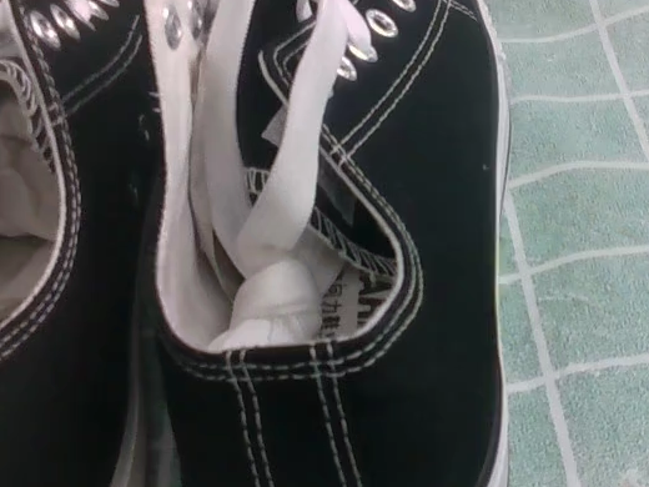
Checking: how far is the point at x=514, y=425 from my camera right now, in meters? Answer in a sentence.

The distance from the camera to the point at x=514, y=425 is 0.281 meters.

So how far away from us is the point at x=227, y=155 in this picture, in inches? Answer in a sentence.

From where the picture was taken, the point at x=227, y=155 is about 8.2 inches away.

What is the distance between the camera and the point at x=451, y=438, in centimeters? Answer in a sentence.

The estimated depth of the point at x=451, y=438 from the camera is 20.4 centimeters.

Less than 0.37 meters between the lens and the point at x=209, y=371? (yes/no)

Yes.

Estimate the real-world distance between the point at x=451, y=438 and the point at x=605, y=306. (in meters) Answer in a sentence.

In the real scene, the point at x=451, y=438 and the point at x=605, y=306 are separated by 0.112 meters, point to point.

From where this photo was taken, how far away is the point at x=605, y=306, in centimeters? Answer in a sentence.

The distance from the camera to the point at x=605, y=306 is 30.0 centimeters.

